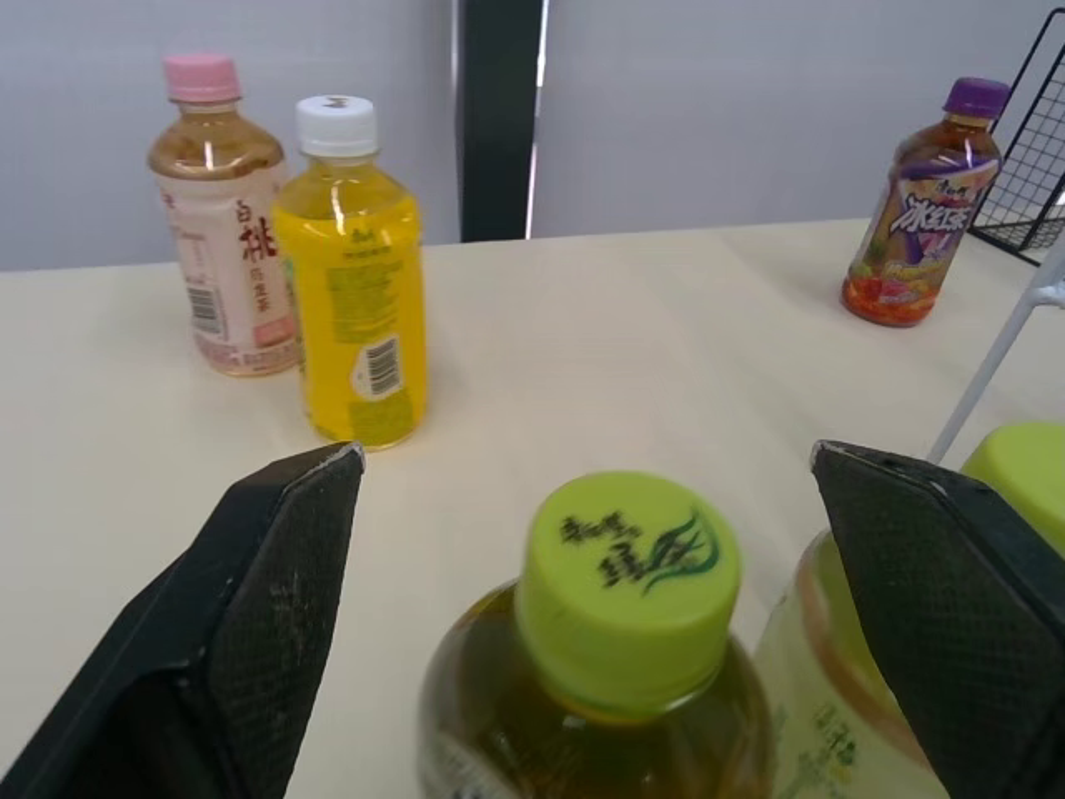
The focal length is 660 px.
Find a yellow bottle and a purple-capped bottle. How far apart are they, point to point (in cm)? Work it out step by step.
Yellow bottle: at (353, 275), depth ≈ 26.0 cm
Purple-capped bottle: at (914, 207), depth ≈ 41.0 cm
Gap in the image plane ≈ 31.8 cm
Depth gap = 41.0 − 26.0 = 15.0 cm
Straight-line distance = √(gap in the image plane² + depth gap²) = √(31.8² + 15.0²) = 35.2 cm
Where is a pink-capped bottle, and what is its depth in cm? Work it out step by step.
Pixel: (213, 242)
Opposite edges: (189, 55), (272, 373)
Size in the image = √((272 − 189)² + (373 − 55)²) = 329 px
Actual size ≈ 15.2 cm
Distance from the camera = focal length × actual size ÷ size in the image = 660 × 15.2 ÷ 329 = 30.5 cm
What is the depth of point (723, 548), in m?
0.085
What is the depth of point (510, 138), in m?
0.635
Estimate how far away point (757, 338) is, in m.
0.433
